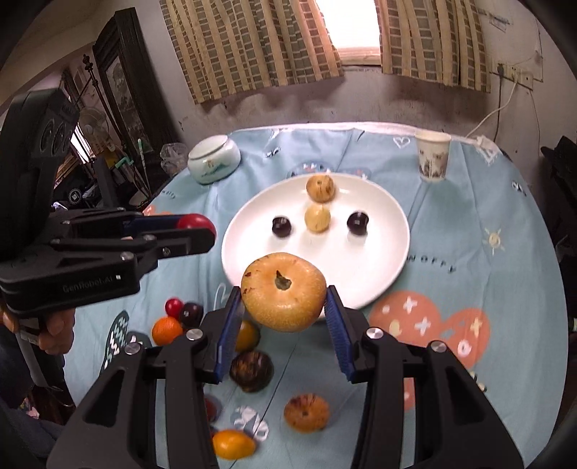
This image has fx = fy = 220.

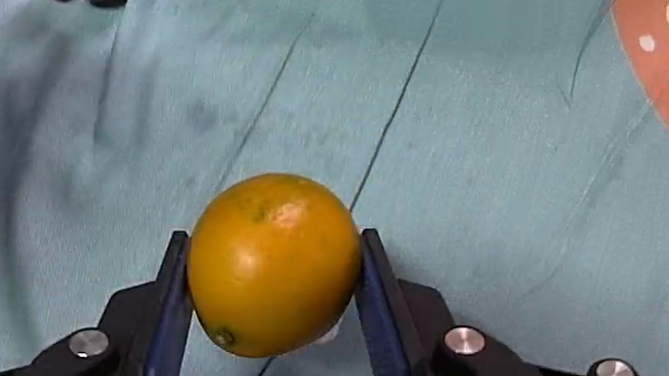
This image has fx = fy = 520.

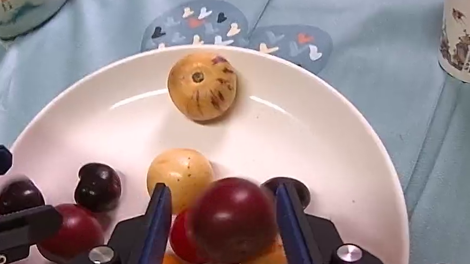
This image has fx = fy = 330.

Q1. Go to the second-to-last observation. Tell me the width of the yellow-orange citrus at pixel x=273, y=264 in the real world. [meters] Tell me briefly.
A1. Probably around 0.036 meters.

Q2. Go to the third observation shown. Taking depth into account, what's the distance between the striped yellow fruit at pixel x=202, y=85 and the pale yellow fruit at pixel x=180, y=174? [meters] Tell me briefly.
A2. Estimated: 0.061 meters.

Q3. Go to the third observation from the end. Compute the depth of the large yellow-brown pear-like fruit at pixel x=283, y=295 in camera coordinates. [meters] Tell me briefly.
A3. Somewhere near 0.103 meters.

